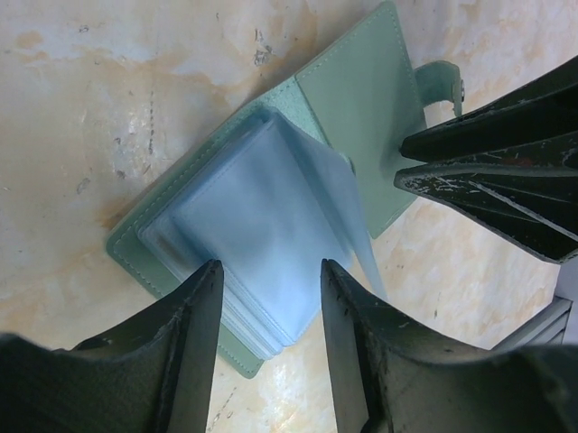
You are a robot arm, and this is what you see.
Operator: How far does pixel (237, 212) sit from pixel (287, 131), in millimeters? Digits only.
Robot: 40
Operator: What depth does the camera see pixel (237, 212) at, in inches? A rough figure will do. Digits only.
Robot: 6
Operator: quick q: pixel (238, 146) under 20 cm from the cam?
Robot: Yes
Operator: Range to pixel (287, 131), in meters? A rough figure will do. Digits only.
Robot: 0.16
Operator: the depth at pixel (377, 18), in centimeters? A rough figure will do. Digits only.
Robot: 17
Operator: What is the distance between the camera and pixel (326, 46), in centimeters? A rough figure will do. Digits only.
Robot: 18
